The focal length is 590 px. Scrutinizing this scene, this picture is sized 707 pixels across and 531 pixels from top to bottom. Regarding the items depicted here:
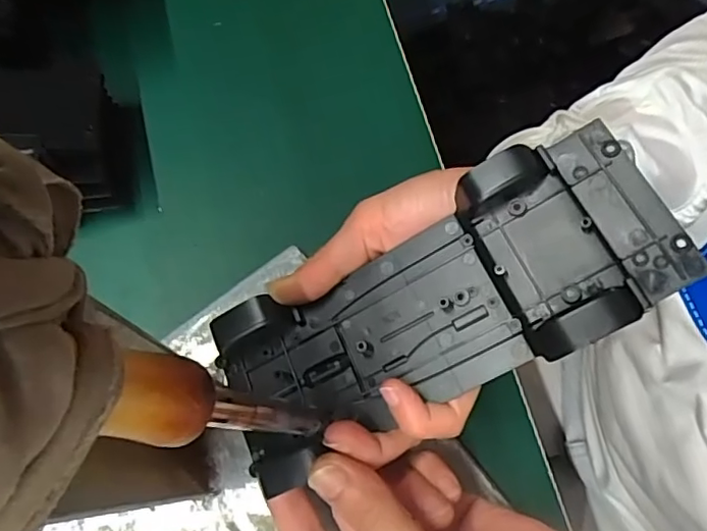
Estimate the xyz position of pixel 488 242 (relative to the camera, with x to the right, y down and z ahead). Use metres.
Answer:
(0.054, -0.009, 0.239)

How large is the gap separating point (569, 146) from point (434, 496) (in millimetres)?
151

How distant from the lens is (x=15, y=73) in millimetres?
319

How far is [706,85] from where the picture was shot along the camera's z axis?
0.947ft

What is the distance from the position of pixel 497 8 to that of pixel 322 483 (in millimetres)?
1195

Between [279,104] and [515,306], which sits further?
[279,104]

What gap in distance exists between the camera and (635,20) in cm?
114.8

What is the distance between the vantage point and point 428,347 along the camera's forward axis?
24.3 centimetres

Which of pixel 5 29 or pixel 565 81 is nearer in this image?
pixel 5 29

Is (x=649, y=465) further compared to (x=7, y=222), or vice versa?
(x=649, y=465)

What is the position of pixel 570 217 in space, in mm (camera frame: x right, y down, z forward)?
(83, -18, 227)

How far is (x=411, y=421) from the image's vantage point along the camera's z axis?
0.227 metres

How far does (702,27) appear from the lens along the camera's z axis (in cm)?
32.2

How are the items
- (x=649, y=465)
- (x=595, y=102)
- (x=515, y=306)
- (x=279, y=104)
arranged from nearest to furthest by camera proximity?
(x=515, y=306)
(x=595, y=102)
(x=649, y=465)
(x=279, y=104)

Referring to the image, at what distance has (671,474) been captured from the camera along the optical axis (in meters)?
0.344

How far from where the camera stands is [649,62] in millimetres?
321

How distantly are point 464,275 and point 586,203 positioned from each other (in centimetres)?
5.5

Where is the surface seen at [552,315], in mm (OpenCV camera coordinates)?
(74, 19, 223)

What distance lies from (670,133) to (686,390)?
14.3 cm

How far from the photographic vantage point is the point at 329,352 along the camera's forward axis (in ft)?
0.849

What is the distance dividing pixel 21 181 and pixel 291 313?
0.569 ft

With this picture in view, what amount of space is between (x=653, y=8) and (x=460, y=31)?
36.8cm

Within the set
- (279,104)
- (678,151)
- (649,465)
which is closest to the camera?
(678,151)
